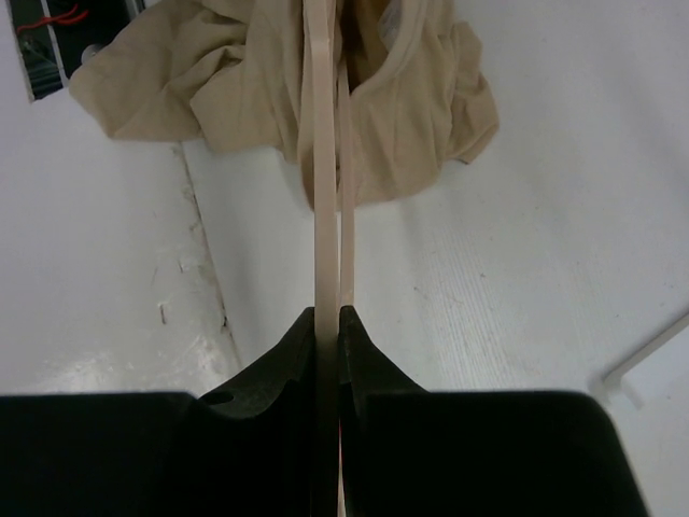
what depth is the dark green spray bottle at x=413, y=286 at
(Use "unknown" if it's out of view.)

unknown

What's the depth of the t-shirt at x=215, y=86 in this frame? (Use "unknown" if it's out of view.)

0.361 metres

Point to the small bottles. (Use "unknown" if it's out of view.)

unknown

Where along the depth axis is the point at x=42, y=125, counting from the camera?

0.403 metres

